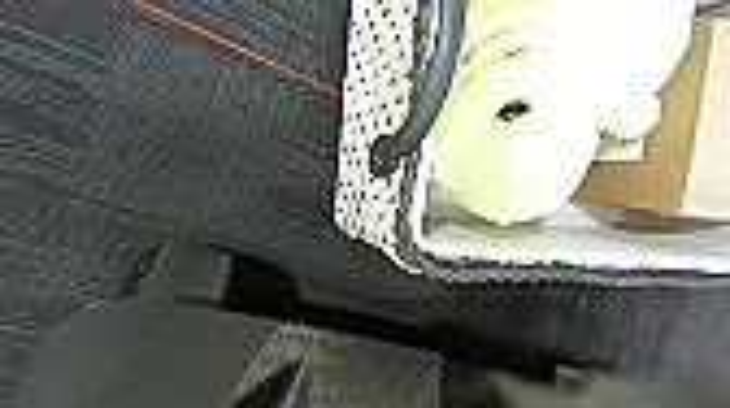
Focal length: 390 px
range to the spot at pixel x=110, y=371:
159 millimeters
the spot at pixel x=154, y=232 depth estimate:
352 millimeters
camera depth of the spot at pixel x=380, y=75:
305 millimeters
